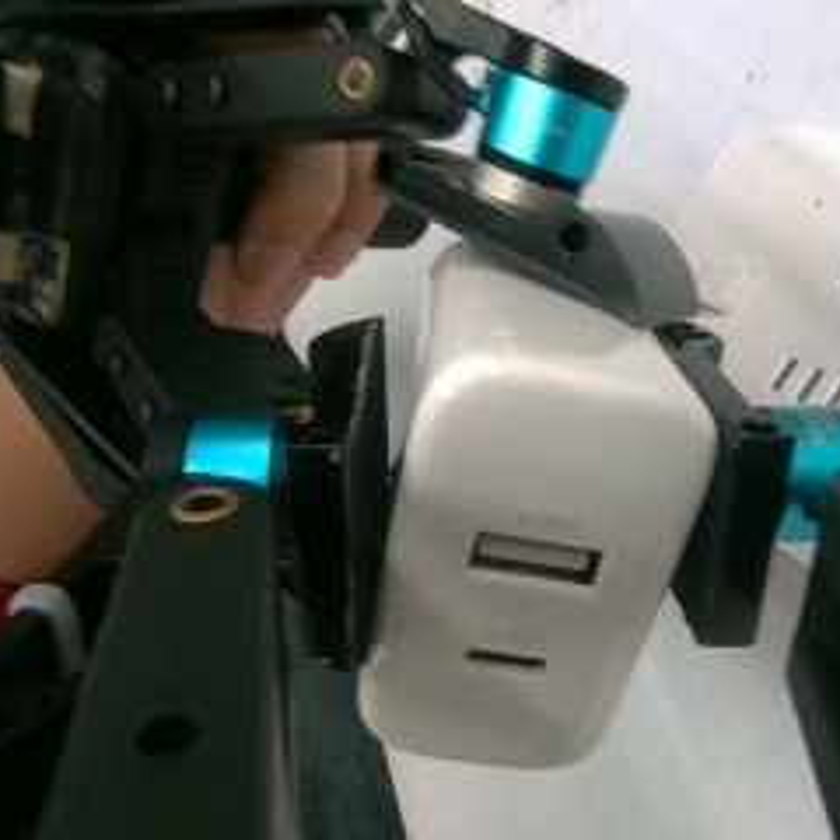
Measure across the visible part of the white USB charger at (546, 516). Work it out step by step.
Real size: about 3.2 cm
Endpoints: (398, 490), (684, 542)
Size in pixels = sqrt((684 - 398)^2 + (542 - 490)^2) = 291 px
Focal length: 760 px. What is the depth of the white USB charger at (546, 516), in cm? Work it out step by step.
Distance from the camera = focal length * real size / size in pixels = 760 * 3.2 / 291 = 8.4 cm
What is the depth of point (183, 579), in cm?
6.3
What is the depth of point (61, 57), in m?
0.124
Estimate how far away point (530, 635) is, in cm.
8.5
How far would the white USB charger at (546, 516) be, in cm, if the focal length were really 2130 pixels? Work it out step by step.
Distance from the camera = focal length * real size / size in pixels = 2130 * 3.2 / 291 = 23.4 cm
